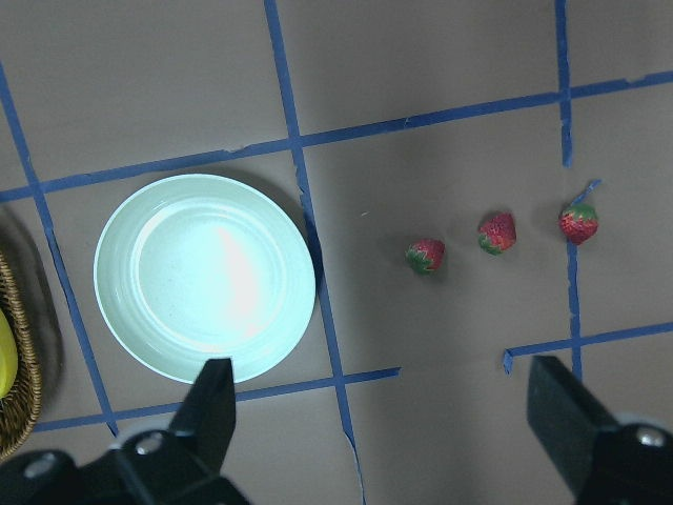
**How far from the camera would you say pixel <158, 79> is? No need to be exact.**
About 42 centimetres

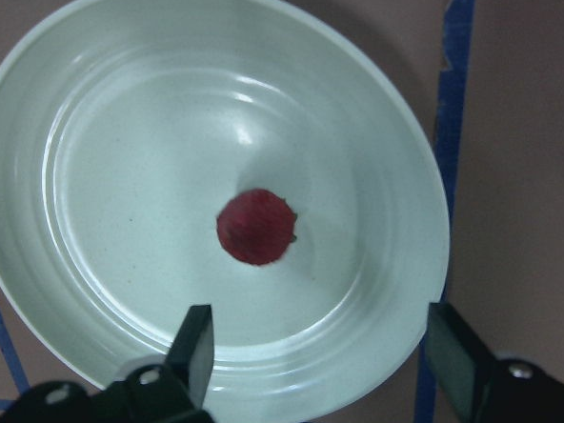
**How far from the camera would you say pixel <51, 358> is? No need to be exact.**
About 26 centimetres

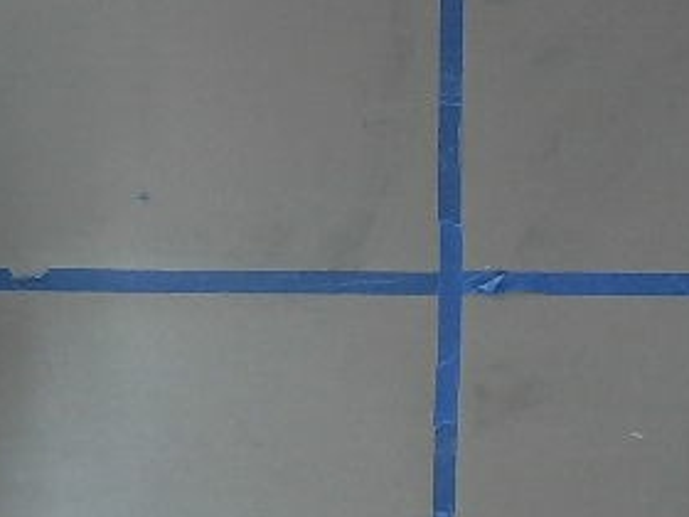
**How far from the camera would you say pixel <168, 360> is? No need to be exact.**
About 50 centimetres

